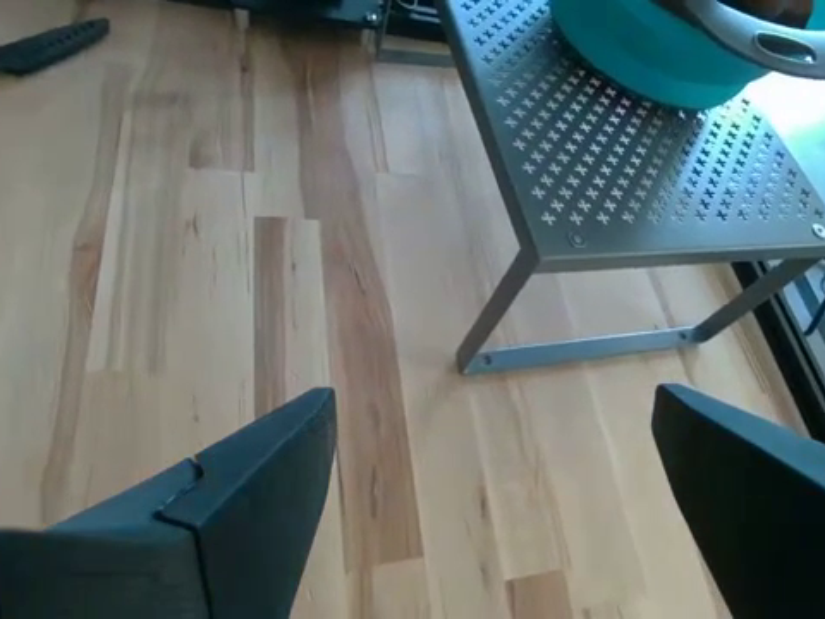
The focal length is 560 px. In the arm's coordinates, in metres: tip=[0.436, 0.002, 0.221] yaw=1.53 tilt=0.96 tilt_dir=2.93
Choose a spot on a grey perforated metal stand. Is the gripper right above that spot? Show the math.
Grey perforated metal stand: at (645, 186)
Where the gripper would land: (371, 576)
Error right in the picture ≈ 0.119 m
Error up in the picture ≈ 0.179 m
Picture right, in the arm's axes = (cos(yaw), sin(yaw)) = (cos(1.53), sin(1.53)) = (0.041, 0.999)
Picture up, in the arm's axes = (-sin(yaw), cos(yaw)) = (-0.999, 0.041)
Move = error right × picture right + error up × picture up = 0.119 × (0.041, 0.999) + 0.179 × (-0.999, 0.041) = (-0.174, 0.126) m
New position = tip + move = (0.436, 0.002) + (-0.174, 0.126) = (0.262, 0.128) m
Distance to move = √((-0.174)² + 0.126²) = 0.215 m
Lined up (within 0.02 m)? 0.215 ≥ 0.02, so no
